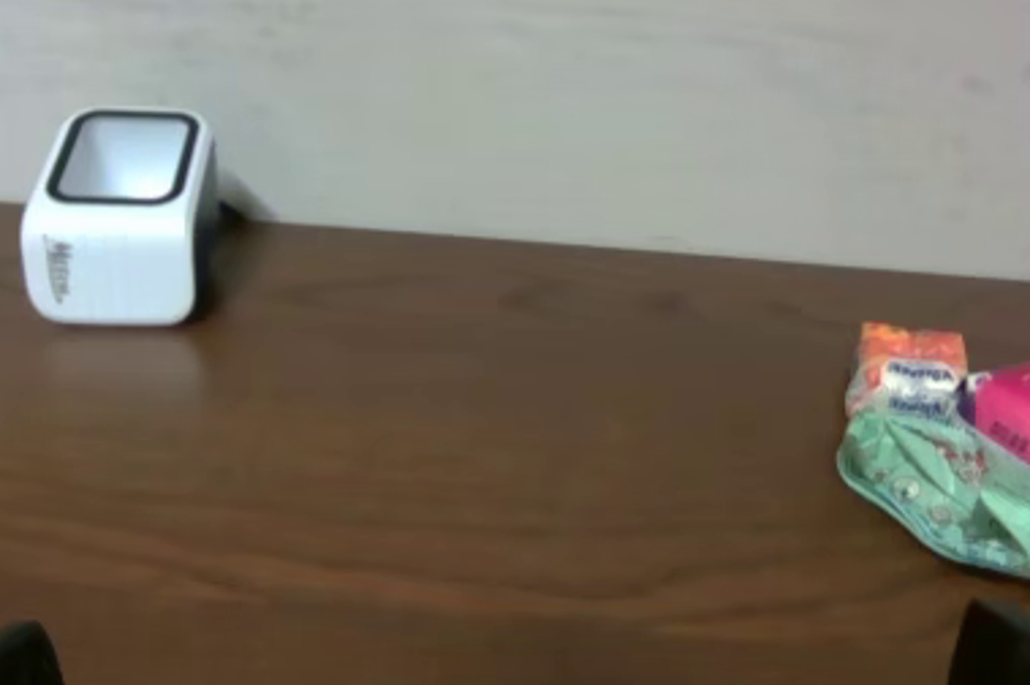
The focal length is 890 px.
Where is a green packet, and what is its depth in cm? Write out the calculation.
Position in the image: (990, 509)
Edges: (958, 561), (1015, 458)
Span in pixels = √((1015 - 958)² + (561 - 458)²) = 118 px
Real span ≈ 4.6 cm
Depth = focal length · real span / span in pixels = 890 · 4.6 / 118 = 34.7 cm
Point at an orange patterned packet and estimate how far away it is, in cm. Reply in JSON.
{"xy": [911, 362], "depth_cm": 43.8}
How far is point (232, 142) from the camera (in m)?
0.597
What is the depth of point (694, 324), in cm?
53.1
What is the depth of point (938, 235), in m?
0.605
